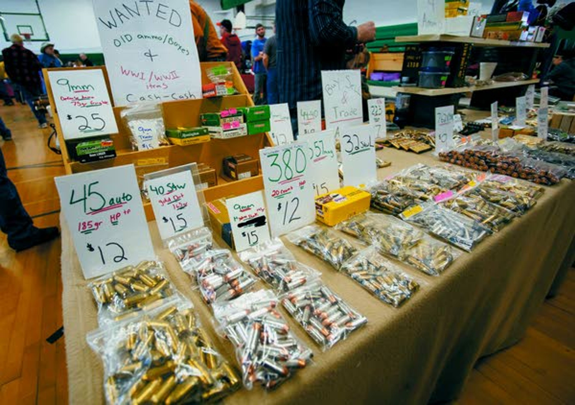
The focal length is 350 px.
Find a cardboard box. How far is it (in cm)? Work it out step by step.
Location: (341, 205)
Edge pixels: (316, 213), (370, 195)
Size in pixels = √((370 − 316)² + (213 − 195)²) = 57 px
Real size ≈ 12.3 cm
Depth = focal length × real size ÷ size in pixels = 350 × 12.3 ÷ 57 = 75.5 cm
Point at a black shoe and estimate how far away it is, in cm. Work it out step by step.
Location: (36, 238)
Edge pixels: (12, 248), (58, 229)
Size in pixels = √((58 − 12)² + (248 − 229)²) = 50 px
Real size ≈ 22.8 cm
Depth = focal length × real size ÷ size in pixels = 350 × 22.8 ÷ 50 = 159.6 cm
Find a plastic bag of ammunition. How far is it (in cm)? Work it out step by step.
Location: (261, 339)
Edge pixels: (234, 300), (287, 377)
Size in pixels = √((287 − 234)² + (377 − 300)²) = 93 px
Real size ≈ 12.5 cm
Depth = focal length × real size ÷ size in pixels = 350 × 12.5 ÷ 93 = 47.0 cm
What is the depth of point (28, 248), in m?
1.579
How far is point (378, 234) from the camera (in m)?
0.688
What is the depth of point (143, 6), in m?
0.715
